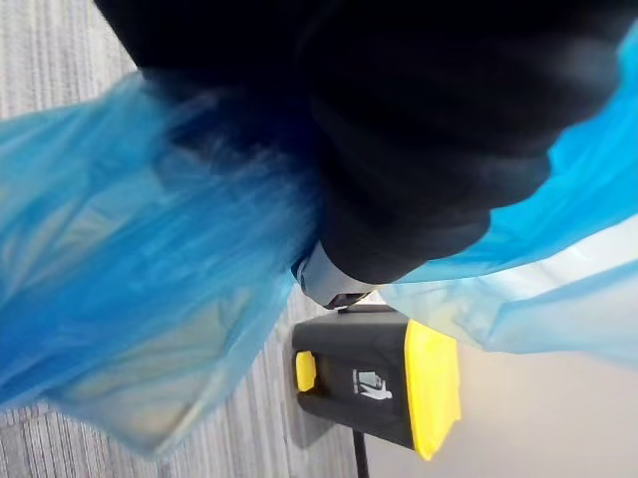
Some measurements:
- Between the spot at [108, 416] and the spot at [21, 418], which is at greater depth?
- The spot at [21, 418].
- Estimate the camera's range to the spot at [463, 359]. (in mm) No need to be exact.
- 939 mm.
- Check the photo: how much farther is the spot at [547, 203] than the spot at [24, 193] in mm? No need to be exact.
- 30 mm.
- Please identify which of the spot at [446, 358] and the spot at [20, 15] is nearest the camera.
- The spot at [20, 15].
